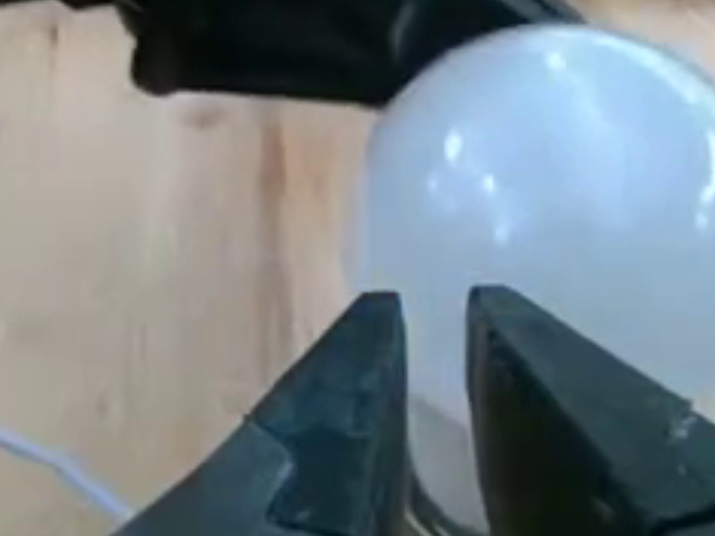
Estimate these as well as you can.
Q: Please tell me the depth of the point at (658, 135) as seen from the camera.
1) 46.4 cm
2) 7.1 cm
3) 24.8 cm
4) 13.3 cm
A: 4
Q: Given the point at (241, 312) and the point at (400, 373), return the one farther from the camera.
1) the point at (400, 373)
2) the point at (241, 312)
A: 2
Q: So which is further, the point at (561, 363) or the point at (463, 65)?
1) the point at (561, 363)
2) the point at (463, 65)
A: 2
Q: Seen from the camera, which is farther off, the point at (573, 446) or the point at (558, 89)?
1) the point at (558, 89)
2) the point at (573, 446)
A: 1
Q: Estimate, in the real 3D scene, the distance from the point at (241, 312) to the point at (573, 446).
1) 14.8 cm
2) 23.2 cm
A: 2
